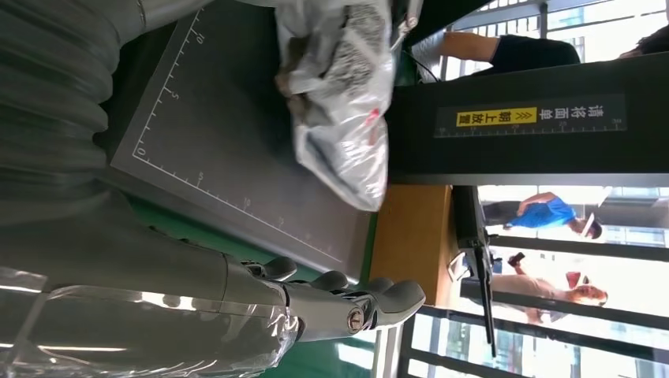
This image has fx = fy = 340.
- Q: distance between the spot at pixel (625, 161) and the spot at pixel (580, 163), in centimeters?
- 3.6 cm
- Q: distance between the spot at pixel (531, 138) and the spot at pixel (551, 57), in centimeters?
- 75.1 cm
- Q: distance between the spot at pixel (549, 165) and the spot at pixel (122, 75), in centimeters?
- 38.1 cm
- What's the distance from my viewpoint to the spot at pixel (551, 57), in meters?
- 0.926 m
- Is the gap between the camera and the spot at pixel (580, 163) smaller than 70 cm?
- Yes
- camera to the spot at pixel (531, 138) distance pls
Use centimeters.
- 36.5 cm
